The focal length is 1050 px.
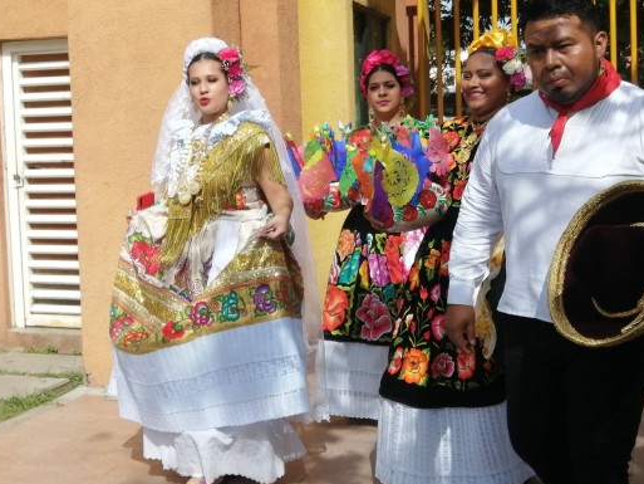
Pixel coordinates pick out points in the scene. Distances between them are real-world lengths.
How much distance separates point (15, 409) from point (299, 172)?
2.25 metres

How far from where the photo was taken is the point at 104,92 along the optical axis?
235 inches

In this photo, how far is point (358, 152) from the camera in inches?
179

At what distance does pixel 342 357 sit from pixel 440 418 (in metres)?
1.21

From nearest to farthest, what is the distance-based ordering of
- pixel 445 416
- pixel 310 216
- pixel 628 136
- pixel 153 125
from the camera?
pixel 628 136
pixel 445 416
pixel 310 216
pixel 153 125

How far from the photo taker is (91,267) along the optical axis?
6.10 meters

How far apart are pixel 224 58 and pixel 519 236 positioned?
192 centimetres

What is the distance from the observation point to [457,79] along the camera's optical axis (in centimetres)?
883

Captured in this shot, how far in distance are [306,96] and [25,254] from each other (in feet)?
7.58

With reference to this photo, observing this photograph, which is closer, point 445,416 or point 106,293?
point 445,416

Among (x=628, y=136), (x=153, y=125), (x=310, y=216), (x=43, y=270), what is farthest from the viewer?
(x=43, y=270)

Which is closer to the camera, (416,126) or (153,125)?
(416,126)

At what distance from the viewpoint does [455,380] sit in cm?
421

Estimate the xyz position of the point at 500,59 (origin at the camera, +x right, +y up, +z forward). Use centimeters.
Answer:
(73, 74, 424)

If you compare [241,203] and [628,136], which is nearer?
[628,136]

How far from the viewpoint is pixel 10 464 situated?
16.4 ft

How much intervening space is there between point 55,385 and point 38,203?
164cm

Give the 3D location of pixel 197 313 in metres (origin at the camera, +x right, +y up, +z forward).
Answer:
(-0.52, -0.30, 4.41)

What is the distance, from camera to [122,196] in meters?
5.98

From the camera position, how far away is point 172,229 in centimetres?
457

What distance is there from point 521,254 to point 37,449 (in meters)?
2.97

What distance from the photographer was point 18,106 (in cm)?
747

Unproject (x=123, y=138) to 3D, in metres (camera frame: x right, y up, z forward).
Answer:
(-1.12, 0.58, 5.94)
